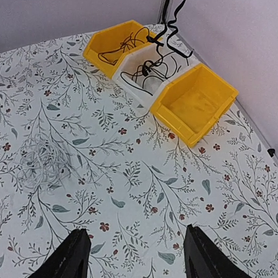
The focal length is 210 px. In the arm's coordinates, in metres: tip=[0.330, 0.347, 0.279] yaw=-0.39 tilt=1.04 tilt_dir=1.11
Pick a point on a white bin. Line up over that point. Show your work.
White bin: at (141, 89)
Spot straight below the gripper: (115, 251)
Error right in the picture ~ 0.044 m
Error up in the picture ~ 0.309 m
Picture right, in the arm's axes = (cos(yaw), sin(yaw)) = (cos(-0.39), sin(-0.39)) = (0.925, -0.380)
Picture up, in the arm's axes = (-sin(yaw), cos(yaw)) = (0.380, 0.925)
Move = error right * picture right + error up * picture up = 0.044 * (0.925, -0.380) + 0.309 * (0.380, 0.925) = (0.158, 0.269) m
Target = tip + move = (0.330, 0.347) + (0.158, 0.269) = (0.488, 0.616) m
Length of the move = sqrt(0.158**2 + 0.269**2) = 0.312 m
Lined up before the move (within 0.02 m)? 0.312 >= 0.02, so no
